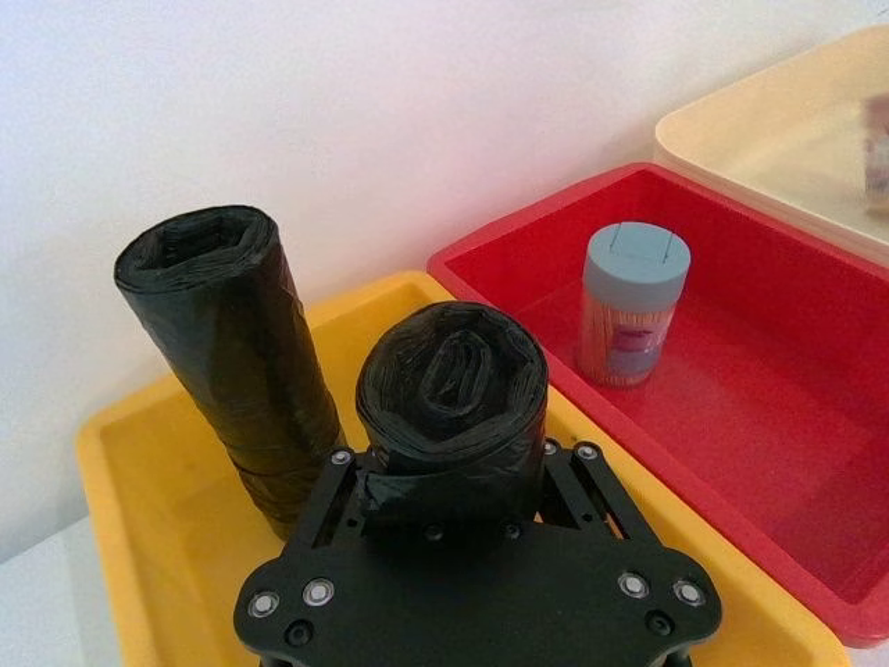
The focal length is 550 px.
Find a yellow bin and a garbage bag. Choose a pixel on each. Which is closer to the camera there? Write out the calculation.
Yellow bin: pixel (181, 531), depth ≈ 26.2 cm
Garbage bag: pixel (204, 281), depth ≈ 15.0 cm
Comparison: 15.0 < 26.2
Closer: garbage bag
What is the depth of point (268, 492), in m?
0.219
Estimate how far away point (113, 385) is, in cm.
25.1
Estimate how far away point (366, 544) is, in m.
0.111
